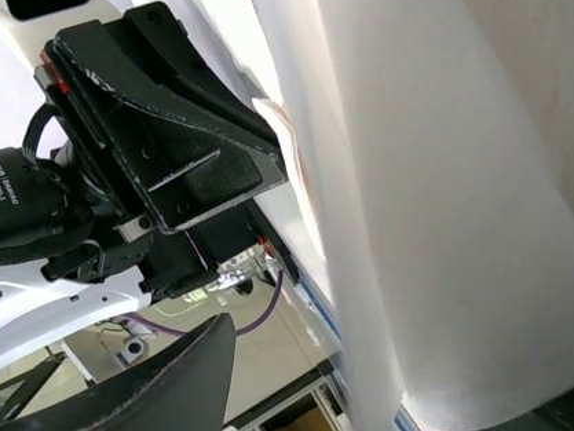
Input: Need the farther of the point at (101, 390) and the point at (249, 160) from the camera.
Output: From the camera's viewpoint, the farther of the point at (101, 390) and the point at (249, 160) is the point at (249, 160).
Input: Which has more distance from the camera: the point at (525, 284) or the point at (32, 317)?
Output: Ranking the point at (32, 317) and the point at (525, 284) by depth, the farther comes out as the point at (32, 317).
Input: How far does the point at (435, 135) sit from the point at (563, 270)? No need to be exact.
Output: distance from the point at (563, 270) to the point at (435, 135) is roughly 3 cm
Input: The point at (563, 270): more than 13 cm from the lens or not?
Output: No
